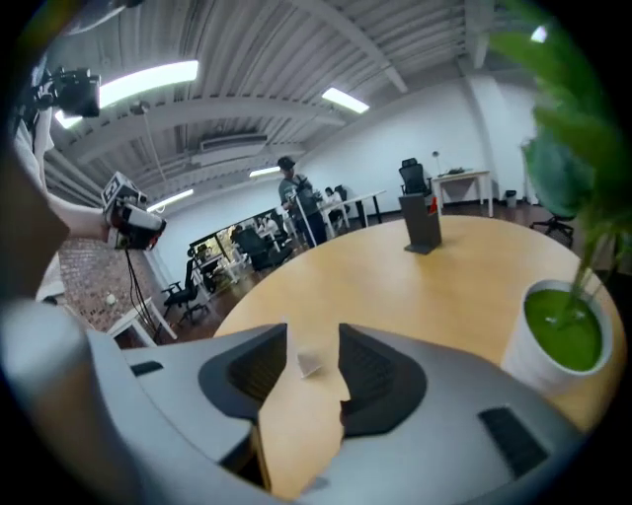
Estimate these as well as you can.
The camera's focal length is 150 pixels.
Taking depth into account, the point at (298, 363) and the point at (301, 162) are 5.69 m apart.
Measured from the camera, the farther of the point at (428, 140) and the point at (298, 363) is the point at (428, 140).
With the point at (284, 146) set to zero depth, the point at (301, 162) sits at 0.87 m.
